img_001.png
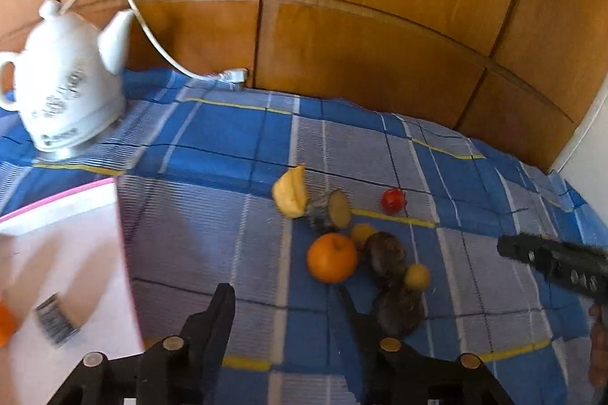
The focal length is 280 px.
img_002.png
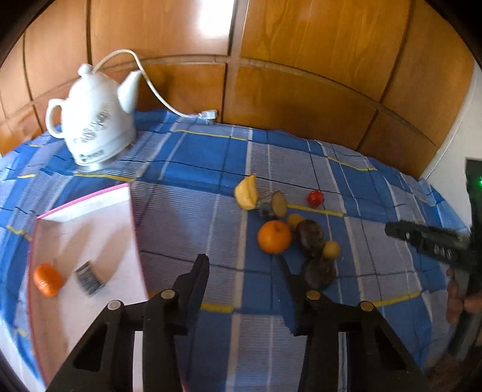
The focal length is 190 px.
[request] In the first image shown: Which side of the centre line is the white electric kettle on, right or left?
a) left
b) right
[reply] a
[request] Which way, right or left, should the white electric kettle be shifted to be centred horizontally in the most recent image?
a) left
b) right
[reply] b
